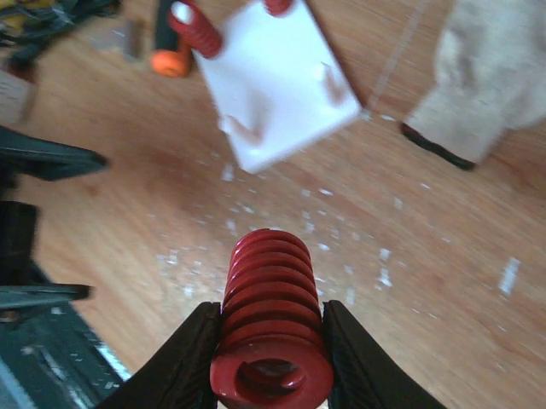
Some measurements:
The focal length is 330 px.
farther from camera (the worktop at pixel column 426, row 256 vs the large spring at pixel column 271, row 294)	The worktop.
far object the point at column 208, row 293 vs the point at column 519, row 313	The point at column 208, row 293.
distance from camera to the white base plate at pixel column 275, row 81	315 mm.
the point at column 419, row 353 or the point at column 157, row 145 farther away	The point at column 157, row 145.
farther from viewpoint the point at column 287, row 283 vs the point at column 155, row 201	The point at column 155, row 201.
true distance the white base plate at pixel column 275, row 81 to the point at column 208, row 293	215 mm.
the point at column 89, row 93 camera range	412 mm.
